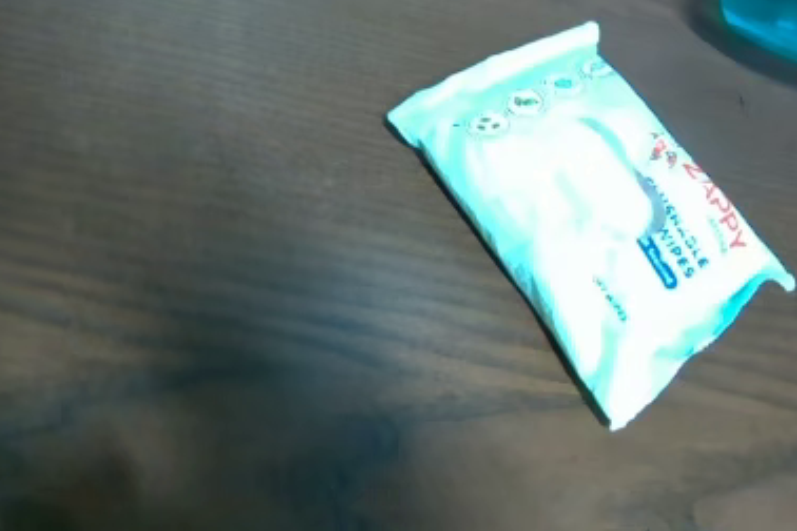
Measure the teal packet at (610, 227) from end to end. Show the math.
True size ≈ 12.2 cm
Edges: (489, 59), (700, 351)
Apparent size = √((700 − 489)² + (351 − 59)²) = 360 px
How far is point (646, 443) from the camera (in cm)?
21.9
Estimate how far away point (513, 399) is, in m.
0.214
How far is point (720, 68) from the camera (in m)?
0.300
